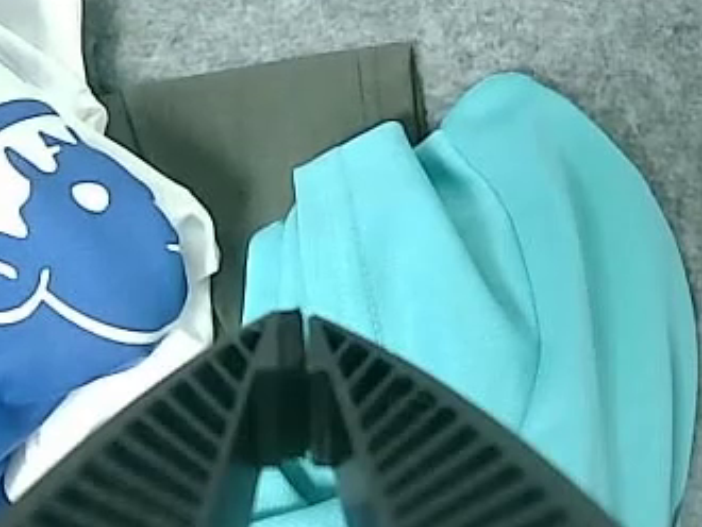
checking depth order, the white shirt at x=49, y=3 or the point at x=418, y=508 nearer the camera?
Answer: Pretty sure it's the point at x=418, y=508.
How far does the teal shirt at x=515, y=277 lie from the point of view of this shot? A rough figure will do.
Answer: Around 27 cm.
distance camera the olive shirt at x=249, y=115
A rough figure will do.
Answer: Roughly 30 cm.
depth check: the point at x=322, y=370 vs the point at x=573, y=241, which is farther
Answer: That would be the point at x=573, y=241.
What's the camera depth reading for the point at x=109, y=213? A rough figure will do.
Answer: It's roughly 26 cm from the lens.
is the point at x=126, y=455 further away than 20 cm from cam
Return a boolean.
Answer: False
